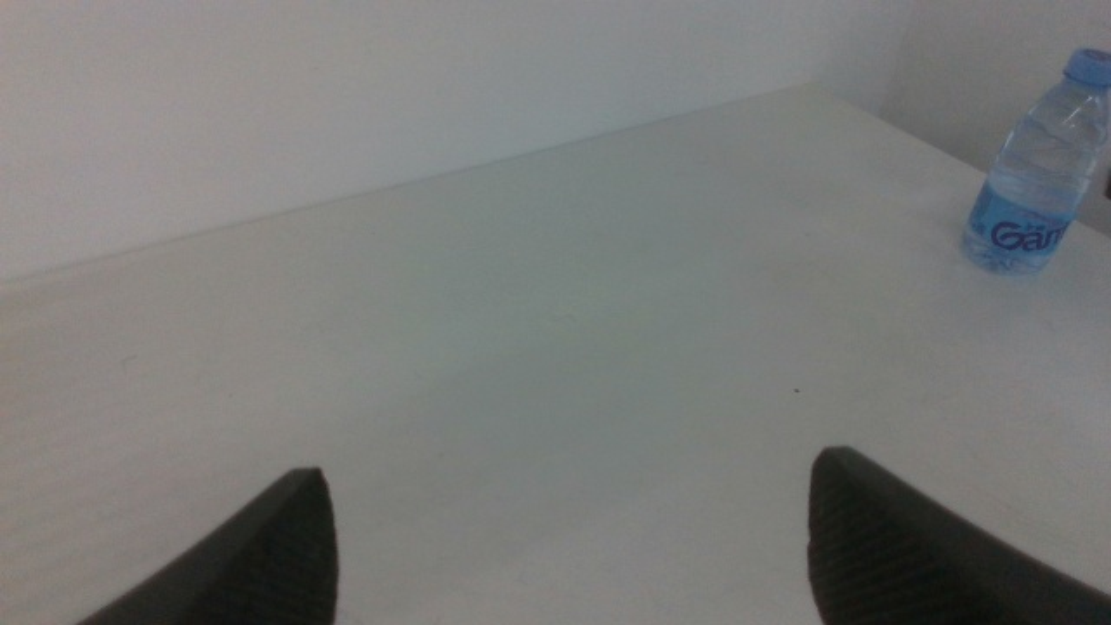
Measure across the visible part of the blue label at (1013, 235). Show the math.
True size ≈ 3.2 cm
Edges: (1008, 250), (1023, 209)
Size in the image = √((1023 − 1008)² + (250 − 209)²) = 44 px
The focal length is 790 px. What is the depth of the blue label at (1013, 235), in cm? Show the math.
Depth = focal length × true size ÷ size in the image = 790 × 3.2 ÷ 44 = 57.5 cm
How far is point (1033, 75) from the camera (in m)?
0.802
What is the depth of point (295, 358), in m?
0.530
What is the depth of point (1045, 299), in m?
0.611
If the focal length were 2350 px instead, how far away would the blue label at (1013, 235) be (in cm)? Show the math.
Depth = focal length × true size ÷ size in the image = 2350 × 3.2 ÷ 44 = 170.9 cm
